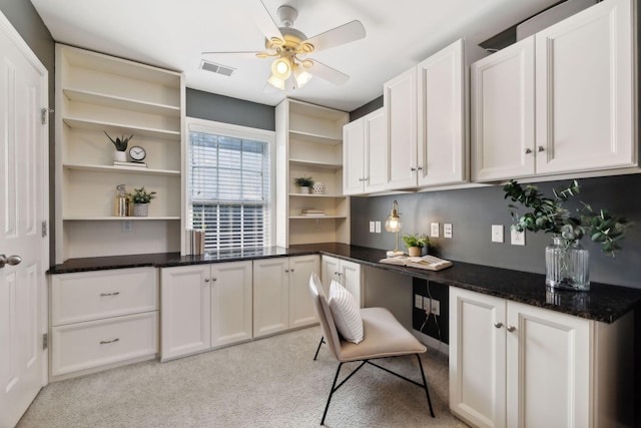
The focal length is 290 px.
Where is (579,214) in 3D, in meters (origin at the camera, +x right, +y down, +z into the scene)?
(1.38, 0.00, 1.57)

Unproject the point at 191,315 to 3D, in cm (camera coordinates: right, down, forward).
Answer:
(-108, 85, 248)

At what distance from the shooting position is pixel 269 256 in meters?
2.83

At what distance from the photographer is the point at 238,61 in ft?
8.35

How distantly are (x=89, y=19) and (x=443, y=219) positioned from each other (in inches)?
119

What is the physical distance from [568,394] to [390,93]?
221 cm

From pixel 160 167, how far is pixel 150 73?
86 centimetres

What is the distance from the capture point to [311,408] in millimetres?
1826

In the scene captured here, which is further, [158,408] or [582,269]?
[158,408]

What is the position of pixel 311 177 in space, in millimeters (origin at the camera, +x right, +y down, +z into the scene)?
(-108, -456, 3721)

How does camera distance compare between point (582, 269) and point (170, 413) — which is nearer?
point (582, 269)

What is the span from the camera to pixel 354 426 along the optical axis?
1.67m

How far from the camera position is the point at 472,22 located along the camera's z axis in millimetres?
1977

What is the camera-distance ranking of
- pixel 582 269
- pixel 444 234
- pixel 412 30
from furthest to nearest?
pixel 444 234
pixel 412 30
pixel 582 269

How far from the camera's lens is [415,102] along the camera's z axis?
7.33 feet

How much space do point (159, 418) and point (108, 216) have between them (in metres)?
1.78

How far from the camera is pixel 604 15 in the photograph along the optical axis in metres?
1.36

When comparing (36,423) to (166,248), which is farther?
(166,248)

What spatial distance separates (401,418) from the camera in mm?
1735

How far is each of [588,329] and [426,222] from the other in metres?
1.57

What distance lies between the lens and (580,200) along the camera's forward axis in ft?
5.55

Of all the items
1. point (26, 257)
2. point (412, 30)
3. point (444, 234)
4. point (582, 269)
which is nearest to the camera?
point (582, 269)

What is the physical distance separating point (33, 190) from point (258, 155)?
2.03 metres
